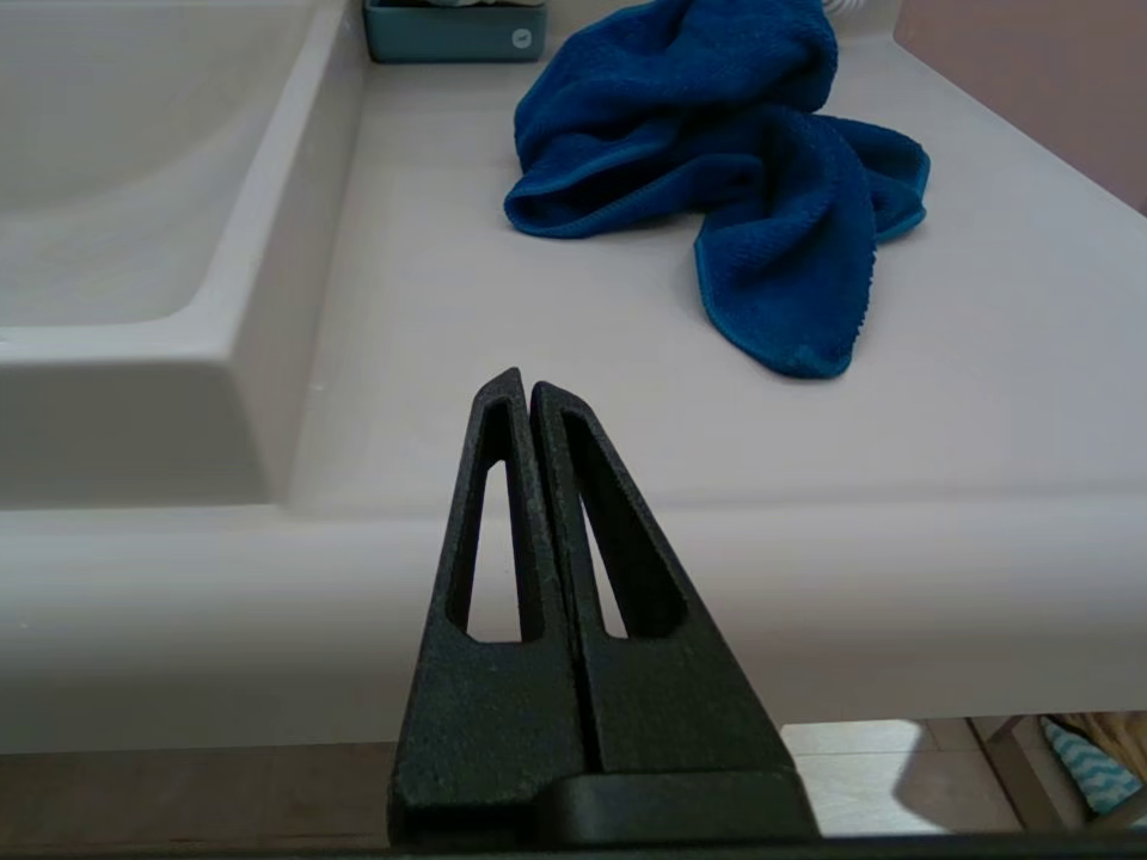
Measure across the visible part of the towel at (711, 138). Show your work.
True size ≈ 17.5 cm
Edge pixels: (557, 53), (894, 239)
Size in pixels = √((894 − 557)² + (239 − 53)²) = 385 px
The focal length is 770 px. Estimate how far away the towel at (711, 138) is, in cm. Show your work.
Depth = focal length × true size ÷ size in pixels = 770 × 17.5 ÷ 385 = 35.0 cm
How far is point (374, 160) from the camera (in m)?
0.405
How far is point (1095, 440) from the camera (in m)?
0.248
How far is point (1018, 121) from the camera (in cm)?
64.2
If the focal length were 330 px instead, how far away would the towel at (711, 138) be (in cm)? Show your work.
Depth = focal length × true size ÷ size in pixels = 330 × 17.5 ÷ 385 = 15.0 cm
